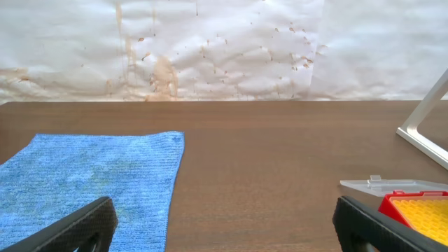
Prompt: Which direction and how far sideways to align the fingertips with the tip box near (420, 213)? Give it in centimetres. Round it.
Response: My estimate is 23 cm to the right.

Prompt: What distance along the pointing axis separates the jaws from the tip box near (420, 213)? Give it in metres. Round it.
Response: Close to 0.14 m.

